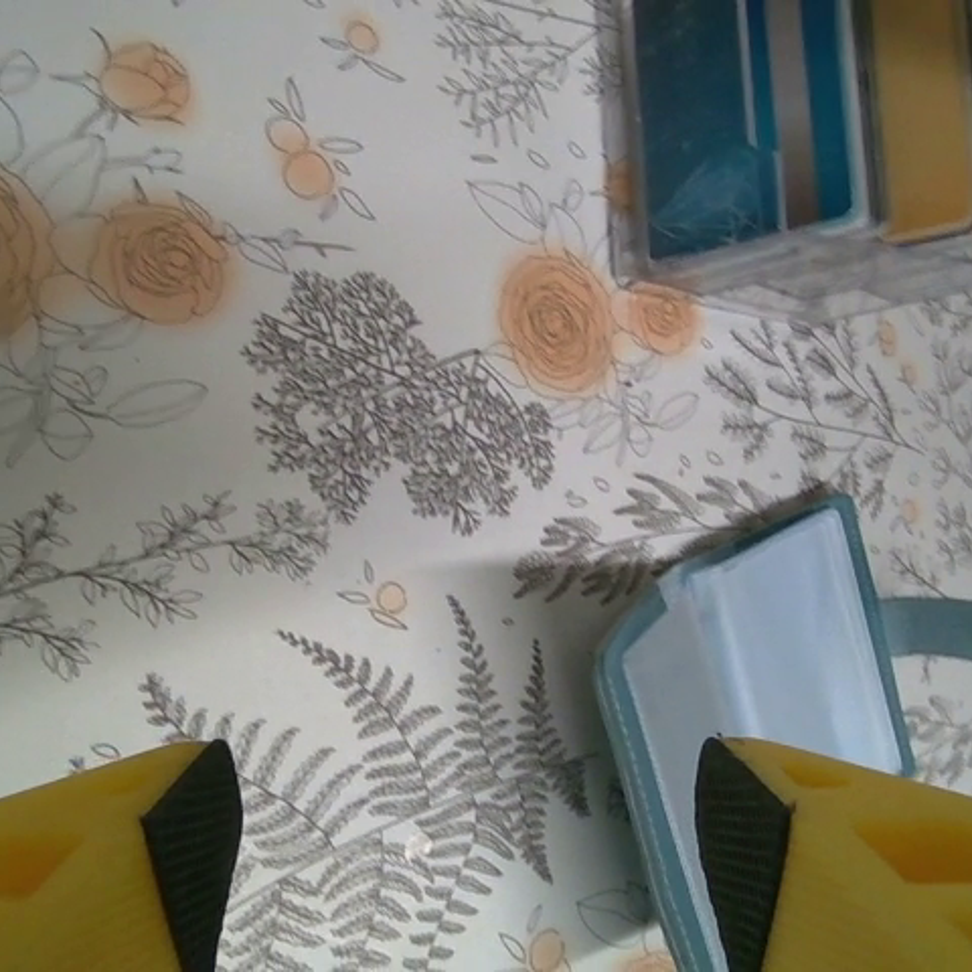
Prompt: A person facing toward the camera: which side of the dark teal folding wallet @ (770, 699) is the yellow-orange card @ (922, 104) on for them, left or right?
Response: left

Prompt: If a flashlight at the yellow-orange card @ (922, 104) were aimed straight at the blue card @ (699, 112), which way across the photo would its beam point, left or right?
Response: left

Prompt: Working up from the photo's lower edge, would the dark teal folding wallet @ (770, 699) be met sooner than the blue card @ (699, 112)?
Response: yes

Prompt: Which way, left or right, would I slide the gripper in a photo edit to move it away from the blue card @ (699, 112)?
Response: left

